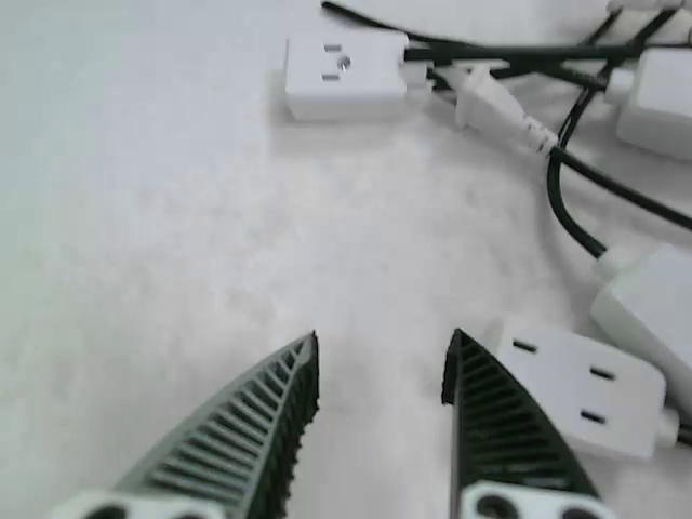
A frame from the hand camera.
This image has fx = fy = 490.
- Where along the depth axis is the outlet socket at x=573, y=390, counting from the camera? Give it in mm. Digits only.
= 135
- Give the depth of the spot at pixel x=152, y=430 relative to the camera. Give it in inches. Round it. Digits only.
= 7
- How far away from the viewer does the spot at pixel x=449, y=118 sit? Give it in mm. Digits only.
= 197
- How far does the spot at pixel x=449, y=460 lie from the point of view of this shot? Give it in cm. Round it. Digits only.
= 15
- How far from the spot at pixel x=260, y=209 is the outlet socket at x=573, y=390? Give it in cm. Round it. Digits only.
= 13
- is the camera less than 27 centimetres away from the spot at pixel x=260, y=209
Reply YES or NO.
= YES.
